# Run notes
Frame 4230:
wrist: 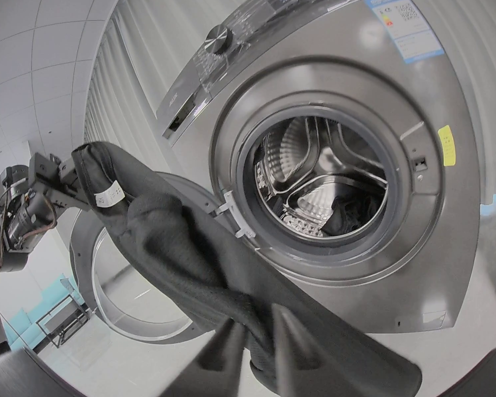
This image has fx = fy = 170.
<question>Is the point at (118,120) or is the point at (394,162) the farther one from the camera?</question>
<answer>The point at (118,120).</answer>
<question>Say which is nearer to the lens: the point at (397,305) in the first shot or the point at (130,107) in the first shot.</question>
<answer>The point at (397,305) in the first shot.</answer>
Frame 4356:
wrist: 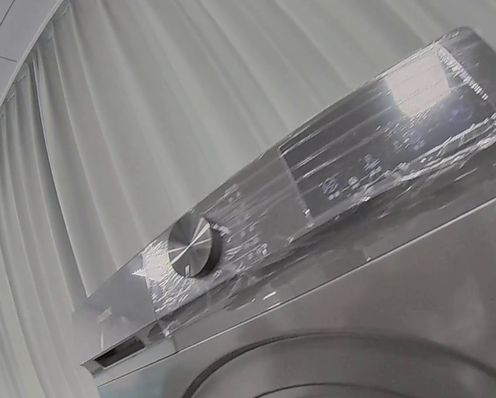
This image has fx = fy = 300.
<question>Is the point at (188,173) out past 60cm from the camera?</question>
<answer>Yep.</answer>
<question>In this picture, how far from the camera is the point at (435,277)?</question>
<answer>Approx. 18.3cm.</answer>
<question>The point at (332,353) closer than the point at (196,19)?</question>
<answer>Yep.</answer>
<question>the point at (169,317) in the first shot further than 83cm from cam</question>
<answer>Nope.</answer>
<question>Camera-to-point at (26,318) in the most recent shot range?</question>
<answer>Approx. 146.7cm.</answer>
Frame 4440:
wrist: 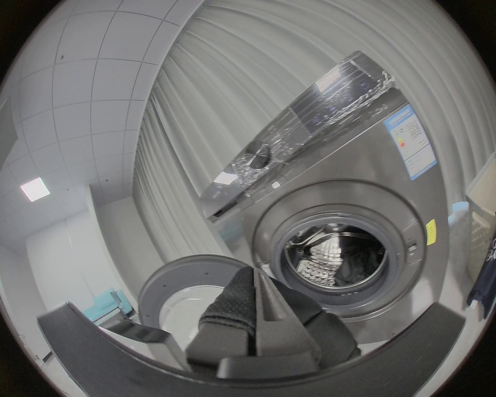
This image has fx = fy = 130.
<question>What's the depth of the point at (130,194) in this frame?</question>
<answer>Approx. 338.7cm.</answer>
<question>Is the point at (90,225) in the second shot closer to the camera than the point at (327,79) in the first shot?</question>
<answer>Nope.</answer>
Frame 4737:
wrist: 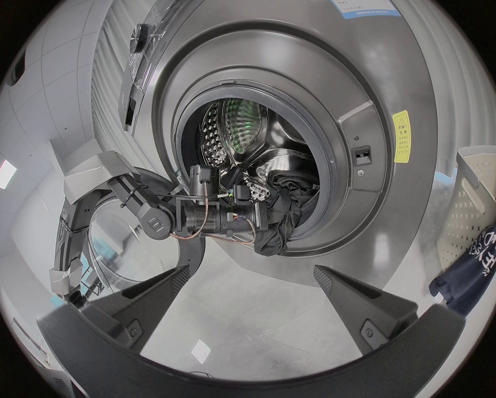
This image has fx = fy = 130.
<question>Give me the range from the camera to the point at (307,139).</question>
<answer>Approx. 13.9cm.</answer>
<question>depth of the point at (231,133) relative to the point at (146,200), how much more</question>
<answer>Approx. 34.5cm.</answer>
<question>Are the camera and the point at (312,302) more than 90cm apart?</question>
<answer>Nope.</answer>
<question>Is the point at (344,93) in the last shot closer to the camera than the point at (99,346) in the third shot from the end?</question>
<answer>Yep.</answer>
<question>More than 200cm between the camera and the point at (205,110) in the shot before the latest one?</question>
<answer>Nope.</answer>
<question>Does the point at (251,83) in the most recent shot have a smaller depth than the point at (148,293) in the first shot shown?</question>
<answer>Yep.</answer>
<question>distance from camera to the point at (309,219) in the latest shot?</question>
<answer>Approx. 21.9cm.</answer>
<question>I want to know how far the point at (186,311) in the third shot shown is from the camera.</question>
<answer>Approx. 27.4cm.</answer>
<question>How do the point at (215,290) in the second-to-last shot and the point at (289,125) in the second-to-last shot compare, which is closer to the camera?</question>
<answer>The point at (289,125) in the second-to-last shot.</answer>
